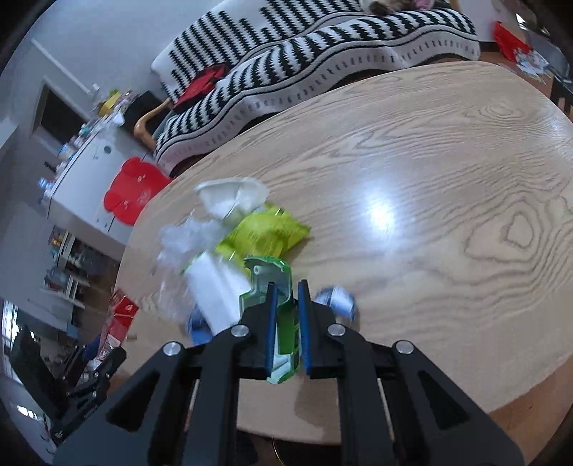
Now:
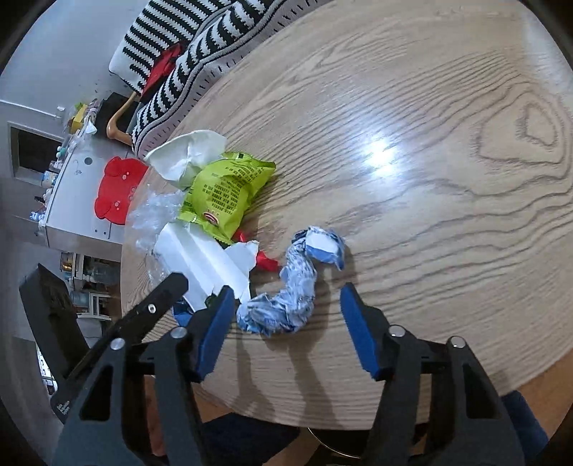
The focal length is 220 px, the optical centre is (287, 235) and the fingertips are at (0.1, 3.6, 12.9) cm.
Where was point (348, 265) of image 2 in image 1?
[356, 319]
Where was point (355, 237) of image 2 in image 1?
[363, 300]
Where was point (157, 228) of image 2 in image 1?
[188, 251]
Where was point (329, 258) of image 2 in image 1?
[346, 312]
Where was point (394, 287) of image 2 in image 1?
[385, 338]
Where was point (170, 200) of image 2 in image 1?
[208, 231]
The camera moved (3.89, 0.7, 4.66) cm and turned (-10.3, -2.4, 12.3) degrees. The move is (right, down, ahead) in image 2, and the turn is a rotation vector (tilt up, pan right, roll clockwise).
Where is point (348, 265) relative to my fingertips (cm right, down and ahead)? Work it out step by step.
Same point in image 1: (356, 319)
Lens distortion: too large to triangulate
Estimated depth: about 14.1 cm
Right of the camera: about 4.1 cm
Down from the camera: about 2.0 cm
Offset = (right, down, depth) - fingertips = (4.1, 2.0, 14.1) - (0.1, 3.6, 12.9) = (4.0, -1.6, 1.2) cm
Between the fingers? no
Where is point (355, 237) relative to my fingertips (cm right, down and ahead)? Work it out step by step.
Same point in image 1: (363, 300)
Lens distortion: too large to triangulate
Estimated depth: about 14.2 cm
Right of the camera = (x - centre x) * depth / focal length = (355 - 287) * 14.2 / 220 = 4.4 cm
Down from the camera = (y - centre y) * depth / focal length = (237 - 235) * 14.2 / 220 = 0.1 cm
Offset = (right, down, depth) - fingertips = (4.4, 0.1, 14.2) - (0.1, 3.6, 12.9) = (4.3, -3.5, 1.3) cm
Between the fingers? no
